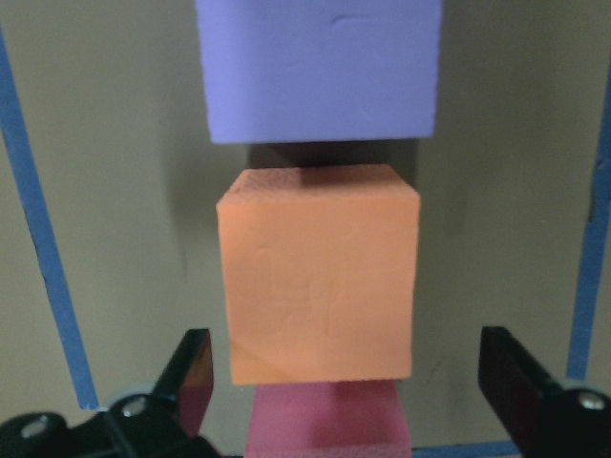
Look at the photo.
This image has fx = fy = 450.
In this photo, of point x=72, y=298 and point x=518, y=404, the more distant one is point x=72, y=298.
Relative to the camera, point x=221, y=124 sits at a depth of 12 cm.
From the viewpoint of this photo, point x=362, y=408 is 17 cm away.
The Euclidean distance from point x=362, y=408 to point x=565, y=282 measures 11 cm.
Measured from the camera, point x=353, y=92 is 11 cm away.
